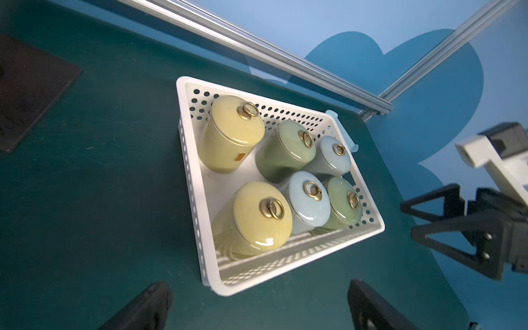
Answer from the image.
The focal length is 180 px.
Robot, how far forward along the gripper's axis is the yellow canister at pixel [233, 129] from your fingertips?
17.4 centimeters
Before grasping the yellow canister at pixel [233, 129], does the gripper need to go left?
yes
What forward advance puts the fingertips level with the green canister at pixel [286, 151]?
21.0 centimeters
How far sideways must you move the gripper to be aligned with the green canister at pixel [286, 151]?
4.1 centimeters right
How far must I push the gripper forward so the fingertips line up with the pale blue tea canister at pixel [303, 190]?
15.2 centimeters
